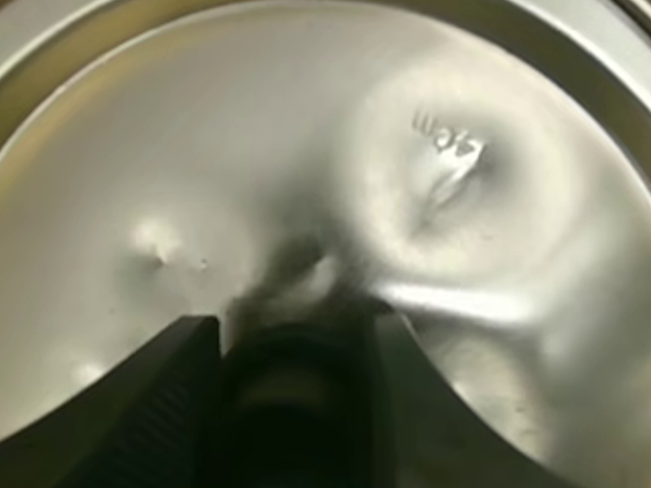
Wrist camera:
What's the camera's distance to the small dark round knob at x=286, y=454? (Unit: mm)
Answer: 117 mm
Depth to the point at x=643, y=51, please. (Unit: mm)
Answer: 124 mm
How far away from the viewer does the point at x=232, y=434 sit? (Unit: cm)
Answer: 12.0 cm
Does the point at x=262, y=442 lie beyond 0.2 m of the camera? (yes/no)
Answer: no
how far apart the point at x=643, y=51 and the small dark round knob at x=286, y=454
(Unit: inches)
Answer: 3.3 in
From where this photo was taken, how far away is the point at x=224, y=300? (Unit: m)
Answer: 0.143 m
